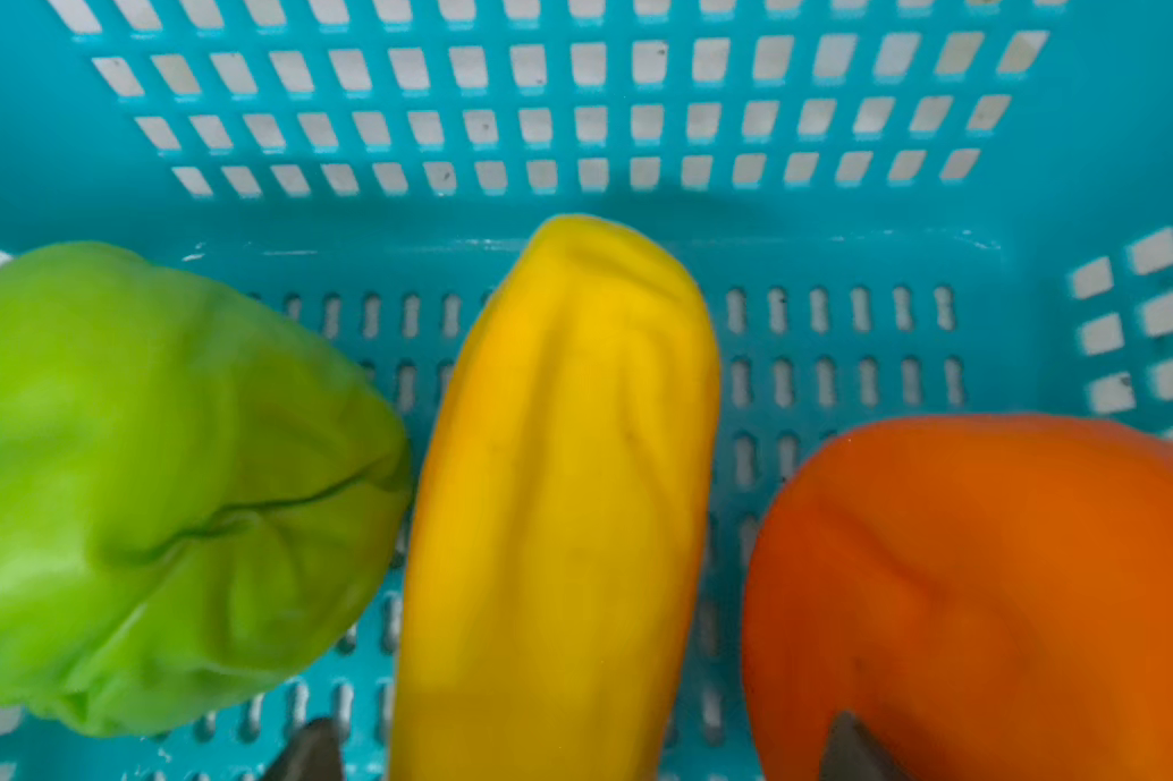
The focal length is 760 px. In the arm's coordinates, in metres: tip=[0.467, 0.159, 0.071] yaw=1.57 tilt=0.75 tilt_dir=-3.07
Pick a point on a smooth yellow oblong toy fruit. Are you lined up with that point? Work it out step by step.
Smooth yellow oblong toy fruit: at (559, 523)
Spot straight below the gripper: (577, 741)
Offset right in the image ≈ -0.002 m
Offset up in the image ≈ 0.027 m
Image right, in the arm's axes = (cos(yaw), sin(yaw)) = (cos(1.57), sin(1.57)) = (0.001, 1.000)
Image up, in the arm's axes = (-sin(yaw), cos(yaw)) = (-1.000, 0.001)
Move = offset right × image right + offset up × image up = -0.002 × (0.001, 1.000) + 0.027 × (-1.000, 0.001) = (-0.027, -0.002) m
Target = tip + move = (0.467, 0.159) + (-0.027, -0.002) = (0.440, 0.157) m
Length of the move = √((-0.027)² + (-0.002)²) = 0.027 m
Lined up (within 0.02 m)? 0.027 ≥ 0.02, so no
